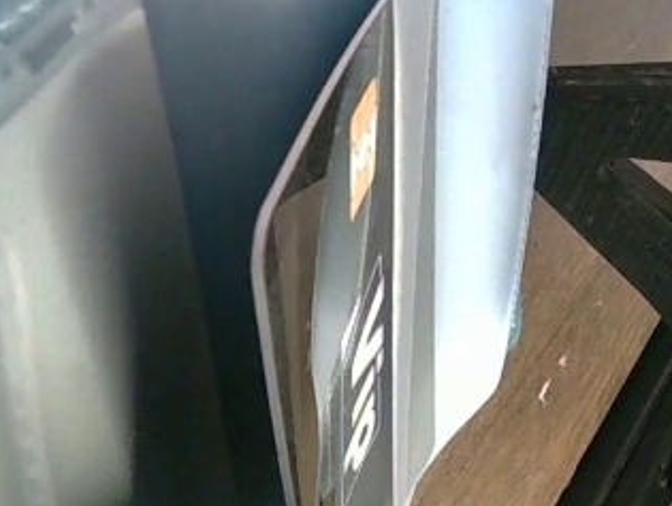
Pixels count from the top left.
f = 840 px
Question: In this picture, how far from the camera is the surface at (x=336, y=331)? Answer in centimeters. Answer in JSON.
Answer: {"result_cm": 8.6}

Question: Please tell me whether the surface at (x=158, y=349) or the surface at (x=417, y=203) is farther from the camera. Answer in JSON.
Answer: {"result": "surface at (x=417, y=203)"}

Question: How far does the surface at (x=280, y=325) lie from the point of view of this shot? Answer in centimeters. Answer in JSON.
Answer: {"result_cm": 7.6}

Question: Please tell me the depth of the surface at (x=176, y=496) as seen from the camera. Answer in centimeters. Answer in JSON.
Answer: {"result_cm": 8.8}

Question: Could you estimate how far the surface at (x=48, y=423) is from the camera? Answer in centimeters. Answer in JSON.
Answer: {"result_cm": 6.9}

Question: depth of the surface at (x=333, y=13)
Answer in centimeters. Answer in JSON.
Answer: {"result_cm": 7.6}

